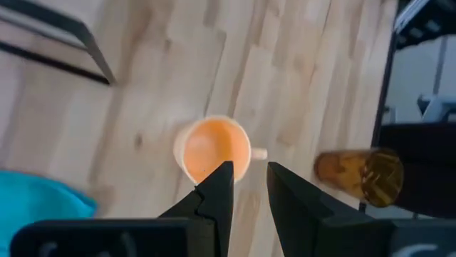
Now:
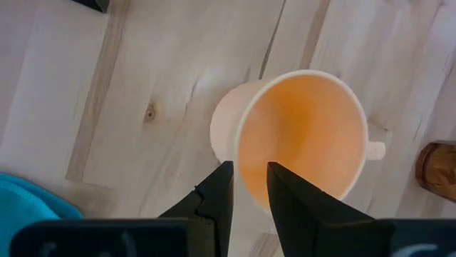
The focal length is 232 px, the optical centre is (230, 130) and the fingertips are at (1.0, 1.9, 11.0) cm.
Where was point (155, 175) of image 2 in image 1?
[142, 178]
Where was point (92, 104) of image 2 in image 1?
[103, 139]
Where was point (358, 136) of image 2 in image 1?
[246, 153]
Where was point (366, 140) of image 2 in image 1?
[249, 154]
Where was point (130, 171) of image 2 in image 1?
[125, 176]
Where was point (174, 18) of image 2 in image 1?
[151, 85]
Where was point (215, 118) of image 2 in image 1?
[176, 143]
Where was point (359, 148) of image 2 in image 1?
[246, 159]
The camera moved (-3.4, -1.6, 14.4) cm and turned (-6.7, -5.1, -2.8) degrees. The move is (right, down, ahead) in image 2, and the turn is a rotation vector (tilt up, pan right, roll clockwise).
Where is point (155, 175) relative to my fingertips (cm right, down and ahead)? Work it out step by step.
In image 1: (142, 178)
Lens distortion: small
Without the rotation = (142, 178) rotated by (6.7, 5.1, 2.8) degrees = (165, 146)
Parallax in y = 146 - 175 = -29 px
Pixels from centre = 146 - 130 = 16 px
Depth = (focal length * move down - pixels from centre * move ahead) / parallax = (232 * (-1.6) - 16 * 14.4) / (-29) = (-371.2 - 230.4) / (-29) = -601.6 / (-29) = 20.7 cm
Right of the camera = (x - centre x) * depth / focal length = (155 - 230) * 20.7 / 232 = -6.7 cm
Down from the camera = (y - centre y) * depth / focal length = (175 - 130) * 20.7 / 232 = 4.0 cm
From the fingertips = (right, down, depth) - fingertips = (-6.7, 4.0, 20.7) - (1.0, 1.9, 11.0) = (-7.7, 2.1, 9.7) cm
If I closed now, would that point be between the fingertips? no
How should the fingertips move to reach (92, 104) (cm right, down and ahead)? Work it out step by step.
In image 1: (103, 139)
Lens distortion: small
Without the rotation = (103, 139) rotated by (6.7, 5.1, 2.8) degrees = (129, 107)
Parallax in x = 129 - 92 = 37 px
Pixels from centre = 129 - 230 = -101 px
Depth = (focal length * move right - pixels from centre * move ahead) / parallax = (232 * (-3.4) - (-101) * 14.4) / 37 = (-788.8 - (-1454.4)) / 37 = 665.6 / 37 = 18.0 cm
Right of the camera: about -10.9 cm
Down from the camera: about -2.0 cm
From the fingertips = (right, down, depth) - fingertips = (-10.9, -2.0, 18.0) - (1.0, 1.9, 11.0) = (-11.9, -3.9, 7.0) cm
If I closed now, would that point be between the fingertips? no
